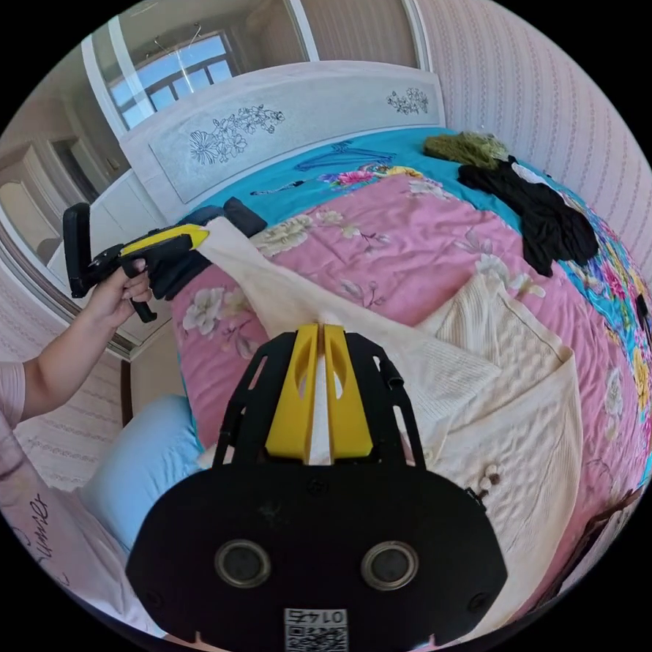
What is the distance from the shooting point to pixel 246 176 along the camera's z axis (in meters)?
0.76

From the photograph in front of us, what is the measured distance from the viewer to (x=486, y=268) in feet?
1.14

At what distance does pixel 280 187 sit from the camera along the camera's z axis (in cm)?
69.0

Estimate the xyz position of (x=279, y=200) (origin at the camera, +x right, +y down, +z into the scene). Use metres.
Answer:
(-0.165, -0.449, 0.642)

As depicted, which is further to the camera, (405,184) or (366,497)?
(405,184)

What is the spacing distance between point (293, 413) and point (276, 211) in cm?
69.2

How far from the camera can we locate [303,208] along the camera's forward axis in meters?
0.58

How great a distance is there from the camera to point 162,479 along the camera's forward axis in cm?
25.2

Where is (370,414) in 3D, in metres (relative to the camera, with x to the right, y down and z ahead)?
(0.016, 0.032, 0.069)

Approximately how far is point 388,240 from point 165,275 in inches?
23.12

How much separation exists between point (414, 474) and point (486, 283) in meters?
0.43

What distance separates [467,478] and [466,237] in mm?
481

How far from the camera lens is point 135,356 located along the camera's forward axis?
3.692 ft

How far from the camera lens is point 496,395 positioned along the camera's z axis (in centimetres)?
24.7

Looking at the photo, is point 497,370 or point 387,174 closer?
point 497,370

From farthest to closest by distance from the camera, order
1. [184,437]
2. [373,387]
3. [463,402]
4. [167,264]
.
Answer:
1. [167,264]
2. [184,437]
3. [463,402]
4. [373,387]

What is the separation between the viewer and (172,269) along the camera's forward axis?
1.511ft

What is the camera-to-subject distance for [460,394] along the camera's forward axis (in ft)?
0.84

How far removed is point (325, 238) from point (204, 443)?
1.640 feet

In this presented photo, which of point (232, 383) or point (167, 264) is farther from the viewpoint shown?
point (167, 264)

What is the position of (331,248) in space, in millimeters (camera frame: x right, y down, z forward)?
(12, -176, 448)

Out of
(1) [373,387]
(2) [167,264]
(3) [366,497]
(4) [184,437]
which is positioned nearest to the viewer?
(3) [366,497]
